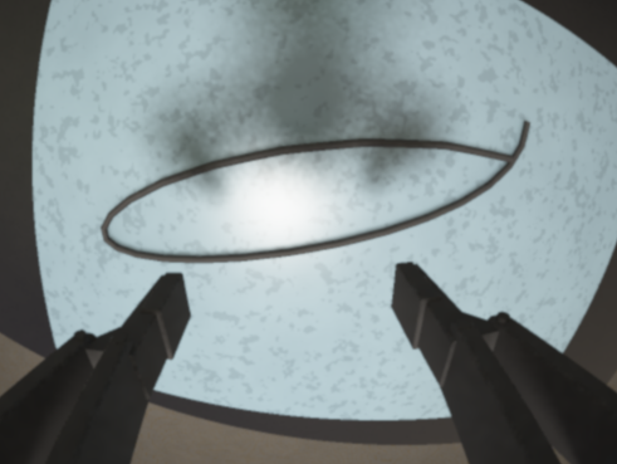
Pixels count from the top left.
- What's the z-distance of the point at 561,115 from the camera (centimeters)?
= 21.0
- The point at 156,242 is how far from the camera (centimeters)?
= 22.8
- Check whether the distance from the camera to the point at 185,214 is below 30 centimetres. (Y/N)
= Y
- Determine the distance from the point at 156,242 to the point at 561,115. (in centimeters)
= 34.8
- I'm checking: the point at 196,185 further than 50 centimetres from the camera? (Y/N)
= N
